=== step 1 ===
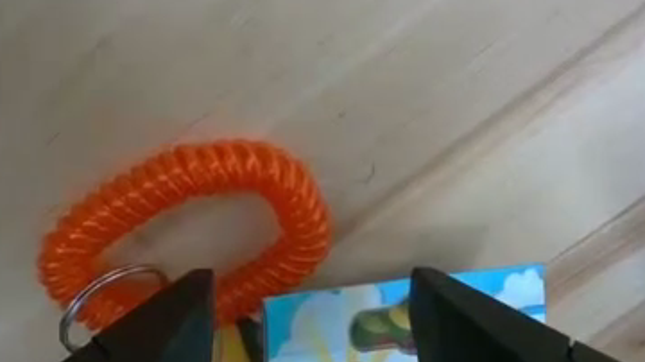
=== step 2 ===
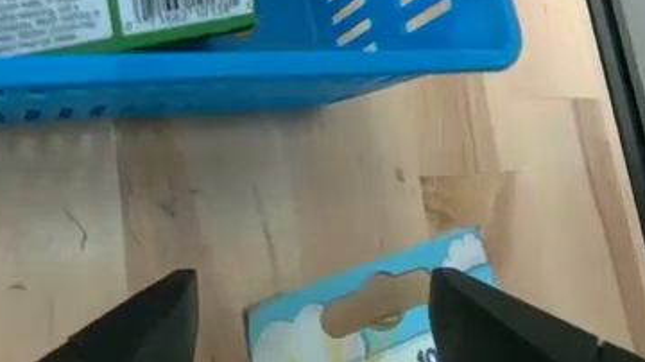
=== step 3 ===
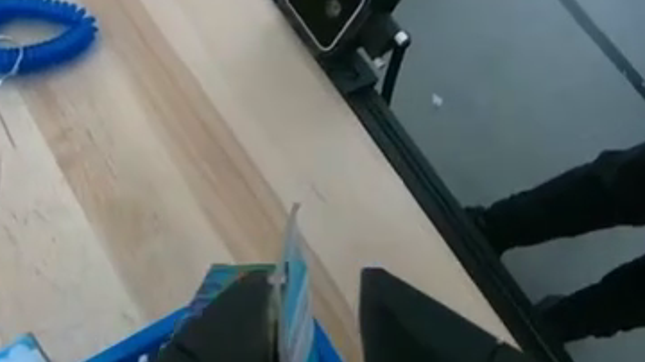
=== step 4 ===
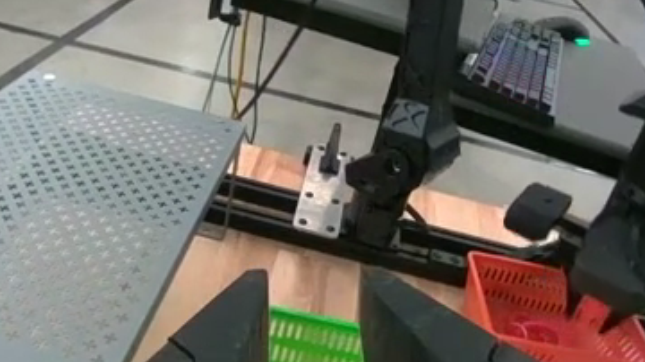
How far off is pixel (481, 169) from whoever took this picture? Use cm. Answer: 237.7cm.
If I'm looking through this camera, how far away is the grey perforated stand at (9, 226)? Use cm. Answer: 35.3cm.
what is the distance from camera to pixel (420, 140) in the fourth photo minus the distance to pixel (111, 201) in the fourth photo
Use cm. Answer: 11.9cm.
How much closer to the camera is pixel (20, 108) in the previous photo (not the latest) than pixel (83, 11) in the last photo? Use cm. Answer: 294.7cm.
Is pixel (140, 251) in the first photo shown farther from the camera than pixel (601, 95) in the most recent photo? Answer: No.
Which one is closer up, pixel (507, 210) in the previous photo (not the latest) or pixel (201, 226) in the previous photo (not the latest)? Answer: Pixel (201, 226) in the previous photo (not the latest).
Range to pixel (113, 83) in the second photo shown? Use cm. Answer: 8.4cm.
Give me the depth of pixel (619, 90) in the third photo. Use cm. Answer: 169.6cm.
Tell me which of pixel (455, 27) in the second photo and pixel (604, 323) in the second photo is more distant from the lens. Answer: Pixel (604, 323) in the second photo.
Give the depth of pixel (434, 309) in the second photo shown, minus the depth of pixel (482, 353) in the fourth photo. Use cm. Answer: 3.5cm.
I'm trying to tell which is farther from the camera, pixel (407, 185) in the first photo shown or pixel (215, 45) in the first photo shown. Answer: Pixel (407, 185) in the first photo shown.
